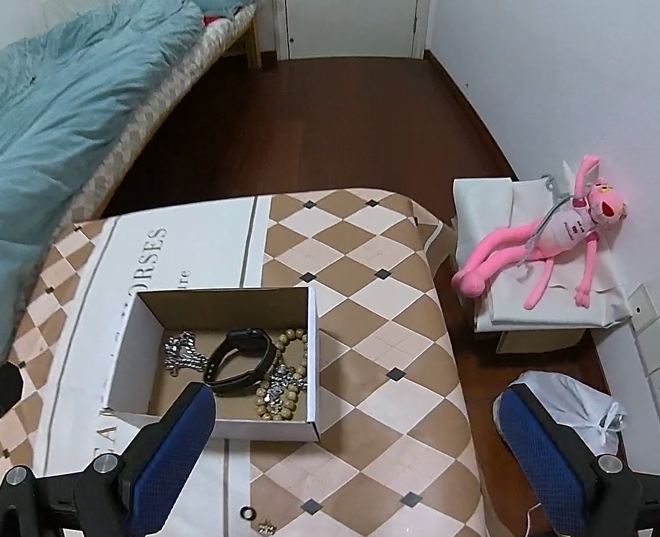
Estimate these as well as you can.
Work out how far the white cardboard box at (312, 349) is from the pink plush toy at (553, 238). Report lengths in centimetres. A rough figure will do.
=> ~65 centimetres.
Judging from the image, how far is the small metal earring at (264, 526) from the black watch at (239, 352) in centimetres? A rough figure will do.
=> ~17 centimetres.
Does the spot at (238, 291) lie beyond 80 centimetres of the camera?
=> No.
